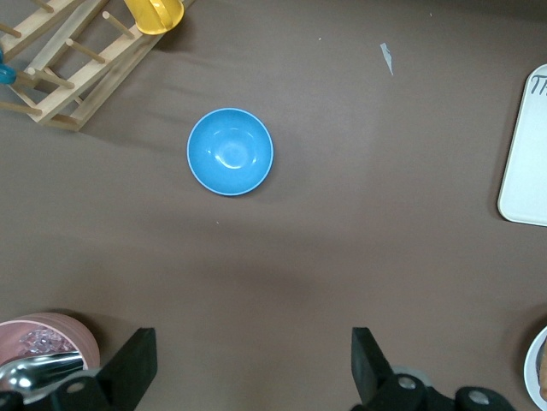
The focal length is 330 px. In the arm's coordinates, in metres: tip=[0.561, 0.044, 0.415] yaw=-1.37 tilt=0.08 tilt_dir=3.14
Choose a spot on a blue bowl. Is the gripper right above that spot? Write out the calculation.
Blue bowl: at (231, 147)
Spot straight below the gripper: (274, 204)
Gap right in the picture ≈ -0.070 m
Gap up in the picture ≈ 0.098 m
Picture right, in the arm's axes = (cos(yaw), sin(yaw)) = (cos(-1.37), sin(-1.37)) = (0.199, -0.980)
Picture up, in the arm's axes = (-sin(yaw), cos(yaw)) = (0.980, 0.199)
Move = gap right × picture right + gap up × picture up = -0.070 × (0.199, -0.980) + 0.098 × (0.980, 0.199) = (0.082, 0.088) m
Target = tip + move = (0.561, 0.044) + (0.082, 0.088) = (0.643, 0.132) m
Distance to move = √(0.082² + 0.088²) = 0.120 m
Lined up (within 0.02 m)? 0.120 ≥ 0.02, so no
